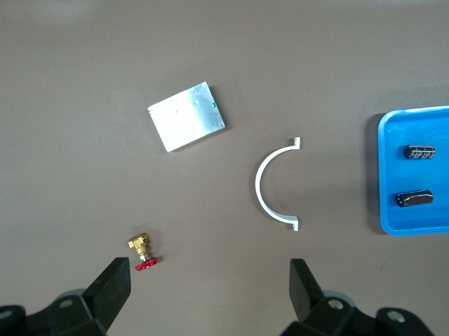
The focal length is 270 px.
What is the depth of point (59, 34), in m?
0.574
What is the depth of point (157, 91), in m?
0.581
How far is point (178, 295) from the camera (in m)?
0.631
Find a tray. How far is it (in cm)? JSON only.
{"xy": [421, 178], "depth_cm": 58.3}
